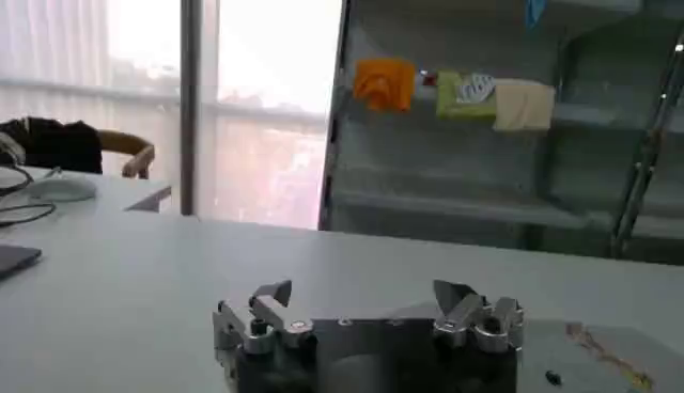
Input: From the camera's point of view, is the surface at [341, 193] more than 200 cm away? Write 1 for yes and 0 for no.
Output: 0
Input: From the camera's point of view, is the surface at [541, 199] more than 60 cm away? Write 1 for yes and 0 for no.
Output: 1
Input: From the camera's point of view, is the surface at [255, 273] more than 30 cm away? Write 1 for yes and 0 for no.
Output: 1
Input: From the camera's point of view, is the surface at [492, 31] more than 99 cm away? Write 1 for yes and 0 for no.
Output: 1
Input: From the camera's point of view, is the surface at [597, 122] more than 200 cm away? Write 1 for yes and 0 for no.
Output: 0
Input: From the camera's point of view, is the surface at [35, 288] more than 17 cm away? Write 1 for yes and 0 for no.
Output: 1
